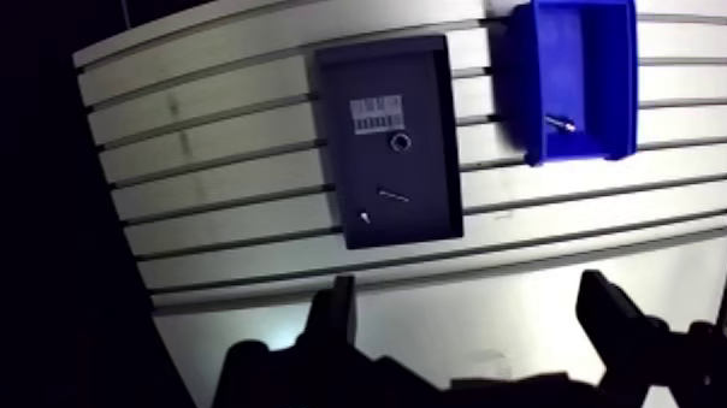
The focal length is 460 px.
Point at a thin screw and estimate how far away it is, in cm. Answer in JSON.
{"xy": [391, 194], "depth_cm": 48.5}
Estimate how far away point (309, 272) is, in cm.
54.1
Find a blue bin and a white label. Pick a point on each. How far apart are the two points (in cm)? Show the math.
Blue bin: pixel (607, 74), depth ≈ 41.0 cm
White label: pixel (377, 113), depth ≈ 45.3 cm
Offset across the image ≈ 23.6 cm
Depth offset = 45.3 - 41.0 = 4.3 cm
Straight-line distance = √(offset across the image² + depth offset²) = √(23.6² + 4.3²) = 24.0 cm
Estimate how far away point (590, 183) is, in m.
0.487
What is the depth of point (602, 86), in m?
0.424
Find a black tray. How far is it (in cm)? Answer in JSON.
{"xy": [439, 131], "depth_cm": 46.0}
